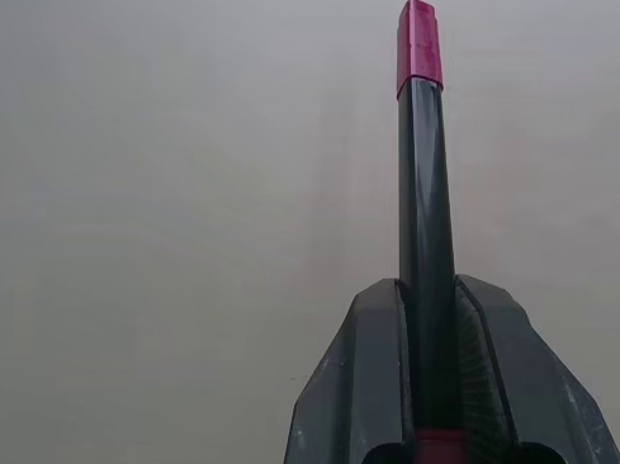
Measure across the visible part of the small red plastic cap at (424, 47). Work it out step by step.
Physical span ≈ 1.0 cm
Opposite edges: (397, 47), (439, 47)
Apparent span = 439 - 397 = 42 px
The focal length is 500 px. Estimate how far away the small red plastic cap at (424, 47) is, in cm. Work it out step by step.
Depth = focal length × physical span / apparent span = 500 × 1.0 / 42 = 11.9 cm
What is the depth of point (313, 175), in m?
0.162
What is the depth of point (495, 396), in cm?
6.4
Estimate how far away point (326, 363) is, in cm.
7.2
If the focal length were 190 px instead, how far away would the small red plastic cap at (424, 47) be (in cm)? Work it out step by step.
Depth = focal length × physical span / apparent span = 190 × 1.0 / 42 = 4.5 cm
